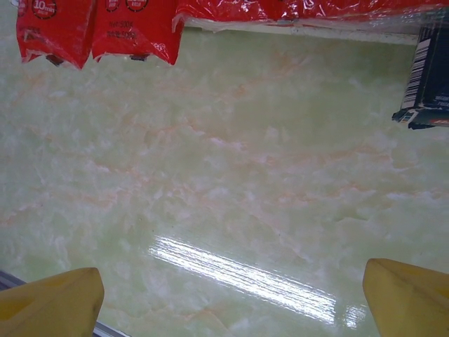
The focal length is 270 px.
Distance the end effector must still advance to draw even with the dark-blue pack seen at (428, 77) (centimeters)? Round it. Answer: 9 cm
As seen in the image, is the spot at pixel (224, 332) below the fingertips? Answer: yes
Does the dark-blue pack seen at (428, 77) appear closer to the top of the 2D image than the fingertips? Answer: yes
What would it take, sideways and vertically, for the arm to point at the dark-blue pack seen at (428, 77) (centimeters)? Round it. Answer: 11 cm to the right / 6 cm up
